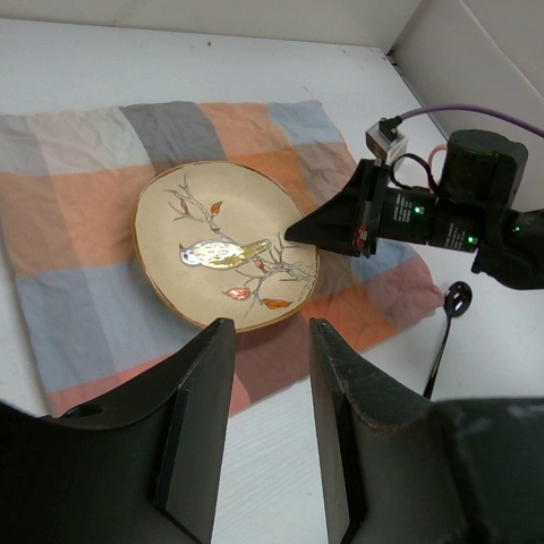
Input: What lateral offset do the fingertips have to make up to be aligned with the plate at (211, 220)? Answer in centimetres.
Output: Left 7.4cm.
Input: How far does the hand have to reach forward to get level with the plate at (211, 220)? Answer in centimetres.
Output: Roughly 26.4cm.
